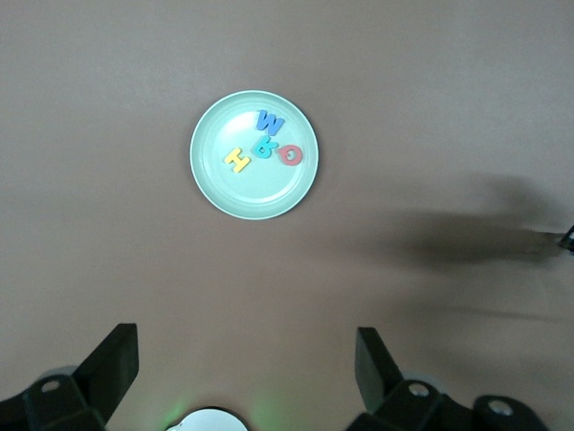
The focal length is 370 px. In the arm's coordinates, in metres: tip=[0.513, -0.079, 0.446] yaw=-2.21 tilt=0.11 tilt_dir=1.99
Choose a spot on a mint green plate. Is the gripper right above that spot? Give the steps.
Mint green plate: at (273, 179)
Spot straight below the gripper: (279, 193)
Error right in the picture: about -0.011 m
Error up in the picture: about 0.022 m
Picture right, in the arm's axes = (cos(yaw), sin(yaw)) = (cos(-2.21), sin(-2.21)) = (-0.597, -0.803)
Picture up, in the arm's axes = (-sin(yaw), cos(yaw)) = (0.803, -0.597)
Move = error right * picture right + error up * picture up = -0.011 * (-0.597, -0.803) + 0.022 * (0.803, -0.597) = (0.024, -0.004) m
New position = tip + move = (0.513, -0.079) + (0.024, -0.004) = (0.537, -0.083) m
Distance to move = sqrt(0.024^2 + (-0.004)^2) = 0.024 m
Lined up (within 0.02 m)? 0.024 >= 0.02, so no
